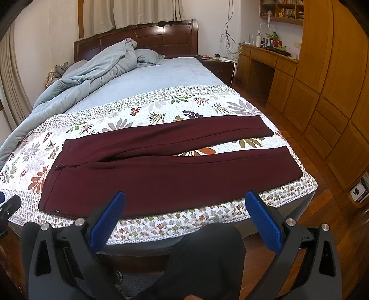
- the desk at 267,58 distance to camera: 133 centimetres
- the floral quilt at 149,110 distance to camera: 65 centimetres
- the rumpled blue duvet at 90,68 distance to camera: 99 centimetres
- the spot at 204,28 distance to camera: 157 centimetres
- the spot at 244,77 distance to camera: 196 centimetres
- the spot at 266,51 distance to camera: 130 centimetres
